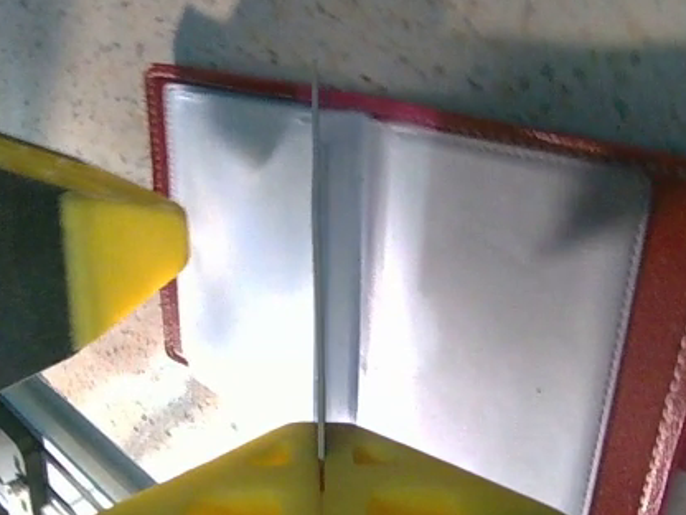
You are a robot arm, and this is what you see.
Is the gap between the camera and the spot at pixel [12, 98] smaller than 11 cm?
=> Nope
What is the distance between the camera and the spot at pixel [188, 149]?
=> Approximately 19.0 cm
Please report the distance between the lens and the spot at pixel [399, 327].
=> Approximately 15.6 cm
From the camera's point of view, is the spot at pixel [577, 184] more than 7 cm away?
=> Yep
